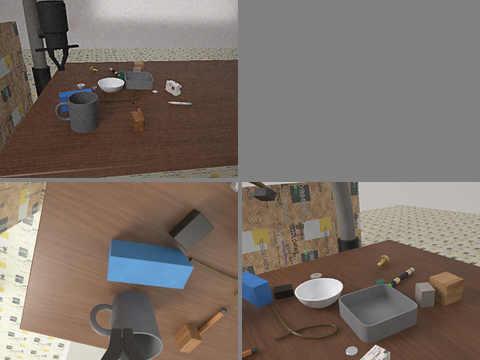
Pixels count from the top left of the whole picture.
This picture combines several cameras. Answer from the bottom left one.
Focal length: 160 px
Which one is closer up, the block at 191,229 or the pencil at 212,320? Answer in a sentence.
Checking the block at 191,229 against the pencil at 212,320, the one with less depth is the block.
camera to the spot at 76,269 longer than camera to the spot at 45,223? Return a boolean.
True
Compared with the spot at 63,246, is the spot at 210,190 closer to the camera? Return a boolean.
True
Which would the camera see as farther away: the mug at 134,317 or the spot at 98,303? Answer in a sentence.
Of the mug at 134,317 and the spot at 98,303, the camera is farther from the spot at 98,303.
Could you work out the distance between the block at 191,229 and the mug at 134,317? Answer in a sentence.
As the crow flies, the block at 191,229 to the mug at 134,317 is 144 mm.
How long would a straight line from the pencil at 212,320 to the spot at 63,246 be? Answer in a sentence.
distance from the pencil at 212,320 to the spot at 63,246 is roughly 321 mm
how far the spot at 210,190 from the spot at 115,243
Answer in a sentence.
The spot at 115,243 lies at a distance from the spot at 210,190 of about 137 mm.
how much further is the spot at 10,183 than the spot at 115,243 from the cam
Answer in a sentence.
The front-to-back separation from the spot at 115,243 back to the spot at 10,183 is 311 mm.
